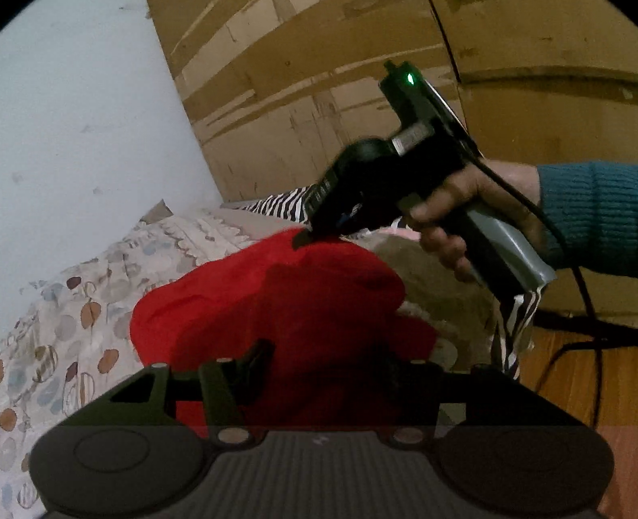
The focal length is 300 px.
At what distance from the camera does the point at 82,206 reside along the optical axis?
1.063m

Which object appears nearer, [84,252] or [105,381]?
[105,381]

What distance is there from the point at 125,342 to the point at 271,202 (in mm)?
555

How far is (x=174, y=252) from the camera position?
1.915 ft

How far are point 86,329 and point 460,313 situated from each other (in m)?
0.592

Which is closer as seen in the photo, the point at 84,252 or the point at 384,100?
the point at 384,100

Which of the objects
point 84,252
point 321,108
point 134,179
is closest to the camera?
point 321,108

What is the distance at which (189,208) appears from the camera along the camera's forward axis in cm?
145.5

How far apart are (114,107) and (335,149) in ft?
3.811

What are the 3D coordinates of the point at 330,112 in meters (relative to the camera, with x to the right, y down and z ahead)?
(0.034, -0.445, 0.829)

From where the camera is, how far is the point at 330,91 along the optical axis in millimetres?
784

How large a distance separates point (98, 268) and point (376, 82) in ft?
2.752

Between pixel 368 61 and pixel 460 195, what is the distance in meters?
0.674

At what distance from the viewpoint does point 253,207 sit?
92.7 cm

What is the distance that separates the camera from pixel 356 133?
81.8 cm

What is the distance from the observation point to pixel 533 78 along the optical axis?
41.7cm

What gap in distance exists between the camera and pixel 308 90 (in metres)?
0.827

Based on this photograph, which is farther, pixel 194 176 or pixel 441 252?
pixel 194 176

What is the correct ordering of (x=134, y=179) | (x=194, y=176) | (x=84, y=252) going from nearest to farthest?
(x=84, y=252) < (x=134, y=179) < (x=194, y=176)

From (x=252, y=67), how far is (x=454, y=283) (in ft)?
3.374

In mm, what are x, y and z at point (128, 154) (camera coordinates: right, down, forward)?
(-937, -529, 1189)

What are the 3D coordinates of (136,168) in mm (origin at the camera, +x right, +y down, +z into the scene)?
(-902, -460, 1229)

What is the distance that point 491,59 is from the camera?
458mm
